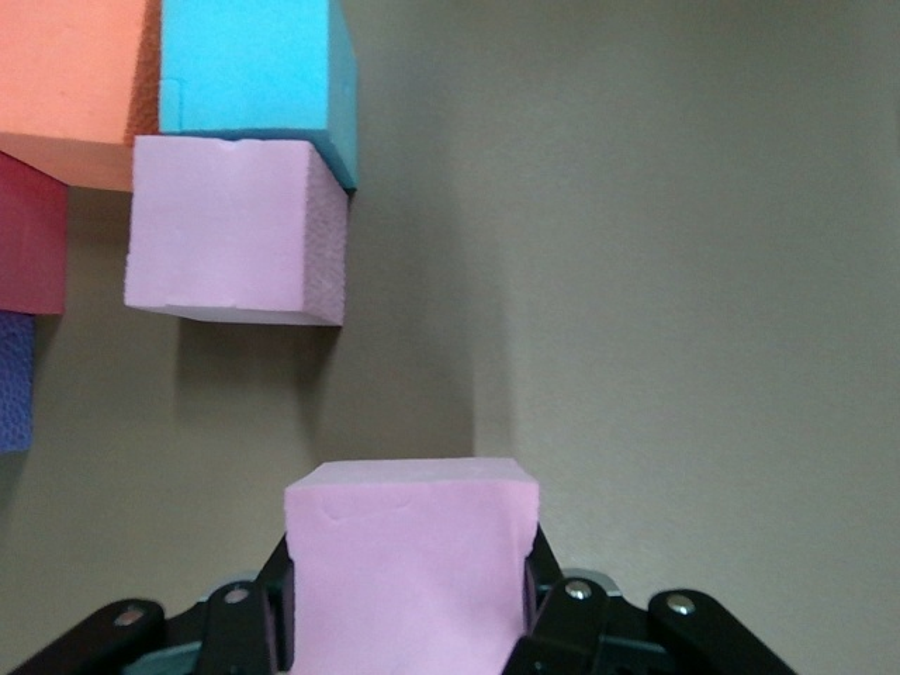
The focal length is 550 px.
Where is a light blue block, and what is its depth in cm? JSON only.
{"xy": [255, 69], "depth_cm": 18.8}
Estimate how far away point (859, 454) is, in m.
0.23
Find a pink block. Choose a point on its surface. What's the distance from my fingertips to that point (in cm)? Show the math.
Where the fingertips would meet: at (417, 537), depth ≈ 16.4 cm
Pink block: at (408, 549), depth ≈ 12.5 cm
Ahead = object depth - fingertip depth = 12.5 - 16.4 = -3.9 cm
Right of the fingertips ≈ 0.1 cm
Down from the fingertips ≈ -1.1 cm
Total distance = √(ahead² + right² + down²) = √((-3.9)² + 0.1² + (-1.1)²) = 4.1 cm
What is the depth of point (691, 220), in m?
0.24
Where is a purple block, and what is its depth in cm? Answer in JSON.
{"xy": [17, 326], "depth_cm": 23.0}
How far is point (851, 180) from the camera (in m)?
0.24
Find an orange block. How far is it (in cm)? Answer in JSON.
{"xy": [79, 73], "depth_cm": 18.8}
